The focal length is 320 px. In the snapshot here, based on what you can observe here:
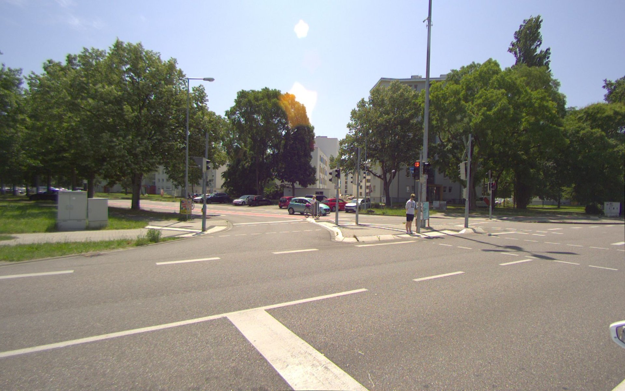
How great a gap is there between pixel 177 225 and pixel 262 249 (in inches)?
336

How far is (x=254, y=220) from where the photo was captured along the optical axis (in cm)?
1974

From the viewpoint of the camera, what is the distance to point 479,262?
24.8 ft

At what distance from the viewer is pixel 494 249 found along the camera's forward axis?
9.47 metres

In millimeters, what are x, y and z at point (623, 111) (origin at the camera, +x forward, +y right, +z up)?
(31898, 30700, 8234)

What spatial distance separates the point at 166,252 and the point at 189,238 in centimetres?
257

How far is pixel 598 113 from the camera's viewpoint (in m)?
32.7

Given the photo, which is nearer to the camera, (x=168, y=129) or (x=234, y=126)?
(x=168, y=129)

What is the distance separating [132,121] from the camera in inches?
874

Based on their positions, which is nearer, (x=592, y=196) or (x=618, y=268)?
(x=618, y=268)

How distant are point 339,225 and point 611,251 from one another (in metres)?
9.86

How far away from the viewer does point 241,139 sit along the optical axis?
224 feet

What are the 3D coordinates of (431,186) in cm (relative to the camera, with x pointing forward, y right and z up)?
(5996, 2188, 197)

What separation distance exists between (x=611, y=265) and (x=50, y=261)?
12787 mm

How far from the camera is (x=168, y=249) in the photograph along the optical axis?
8935mm

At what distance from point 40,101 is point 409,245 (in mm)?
22039

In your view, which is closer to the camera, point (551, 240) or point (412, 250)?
point (412, 250)

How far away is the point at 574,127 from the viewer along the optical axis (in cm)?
3309

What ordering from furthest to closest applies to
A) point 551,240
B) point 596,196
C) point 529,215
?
point 596,196 > point 529,215 > point 551,240

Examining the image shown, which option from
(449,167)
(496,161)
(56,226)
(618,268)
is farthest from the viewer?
(496,161)

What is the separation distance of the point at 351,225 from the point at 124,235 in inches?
377

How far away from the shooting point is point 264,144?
62.9m

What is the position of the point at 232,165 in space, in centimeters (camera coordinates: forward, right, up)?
(6677, -1709, 646)
